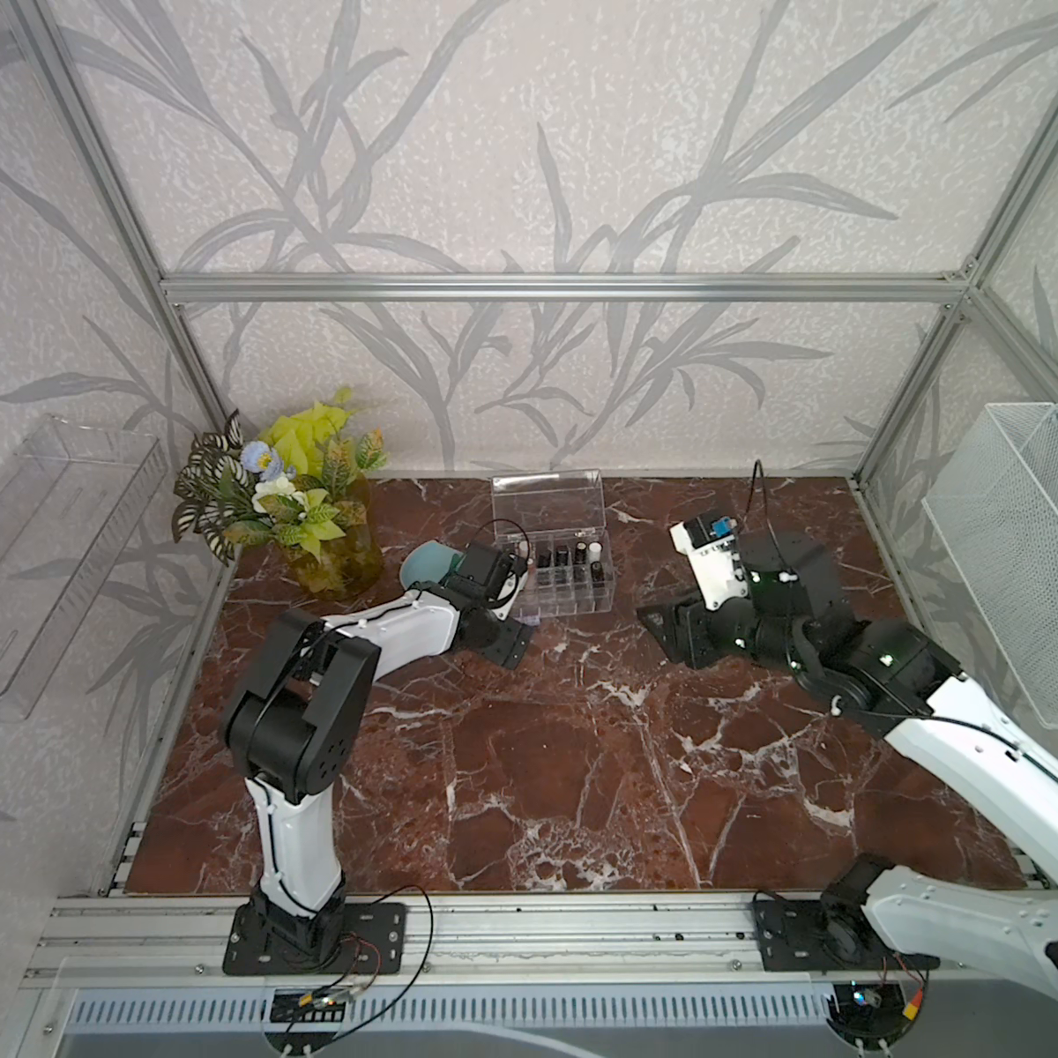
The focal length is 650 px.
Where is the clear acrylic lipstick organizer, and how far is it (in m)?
(564, 510), 1.183 m
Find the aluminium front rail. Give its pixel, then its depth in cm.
(81, 937), 76.7 cm
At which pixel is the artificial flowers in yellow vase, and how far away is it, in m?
(298, 486), 0.898 m
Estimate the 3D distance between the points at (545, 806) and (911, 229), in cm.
94.8
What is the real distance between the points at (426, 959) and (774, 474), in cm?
98.8
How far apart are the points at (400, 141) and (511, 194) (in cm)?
15.6
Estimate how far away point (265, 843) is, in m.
0.587
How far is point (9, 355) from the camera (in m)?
0.714
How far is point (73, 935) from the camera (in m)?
0.770
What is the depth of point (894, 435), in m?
1.166
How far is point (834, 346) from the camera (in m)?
1.072
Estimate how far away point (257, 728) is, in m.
0.509
